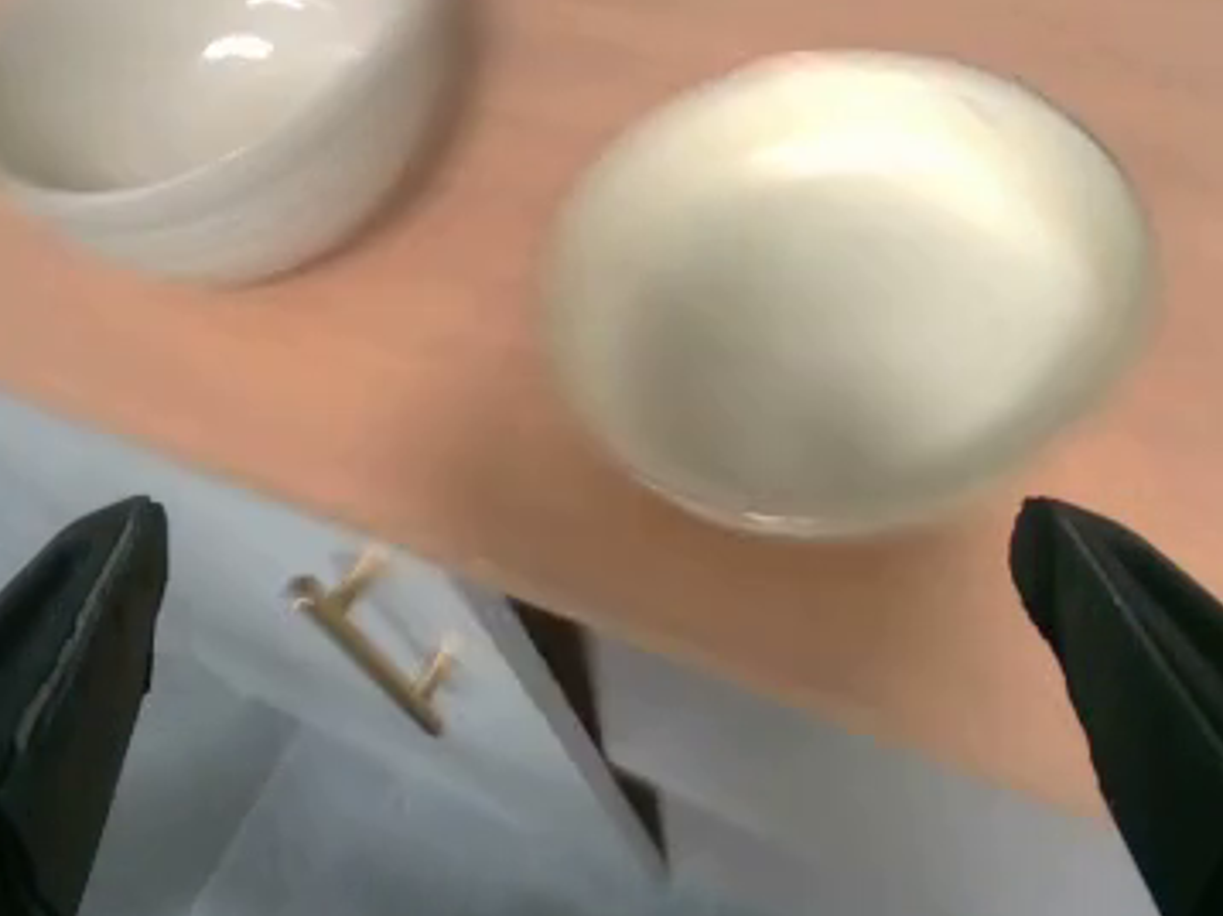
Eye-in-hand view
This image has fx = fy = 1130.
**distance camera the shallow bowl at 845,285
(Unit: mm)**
307 mm

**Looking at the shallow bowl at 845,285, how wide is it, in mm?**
152 mm

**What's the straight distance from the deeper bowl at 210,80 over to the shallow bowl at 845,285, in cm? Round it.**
22 cm

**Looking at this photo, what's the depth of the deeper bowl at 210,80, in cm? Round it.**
37 cm

